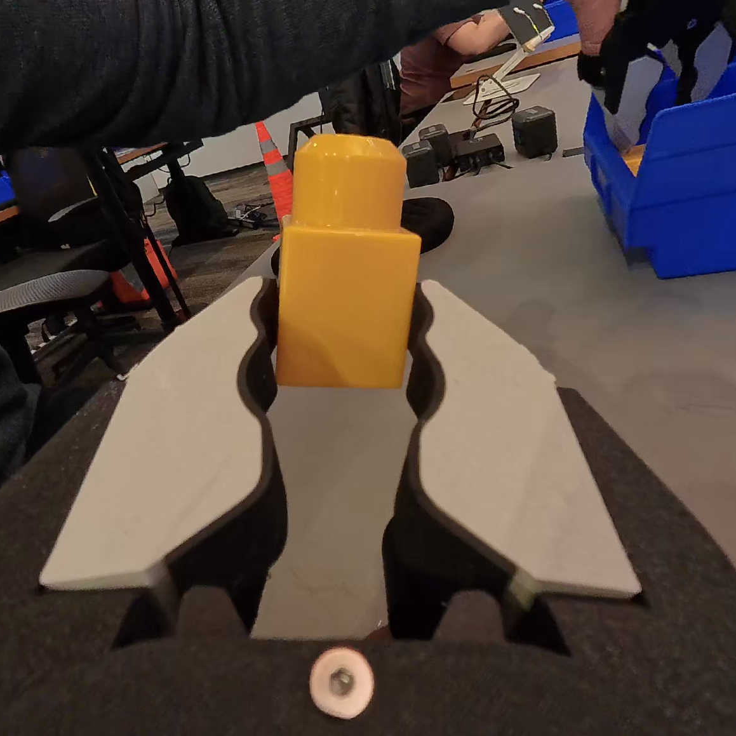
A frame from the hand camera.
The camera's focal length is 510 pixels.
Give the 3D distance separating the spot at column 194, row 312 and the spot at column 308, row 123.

175 cm

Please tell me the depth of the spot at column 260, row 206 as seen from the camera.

387 cm

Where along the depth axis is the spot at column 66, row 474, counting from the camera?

7 cm

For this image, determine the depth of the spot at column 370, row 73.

203 cm

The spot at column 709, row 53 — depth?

35 cm

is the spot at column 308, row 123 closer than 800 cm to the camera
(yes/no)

yes

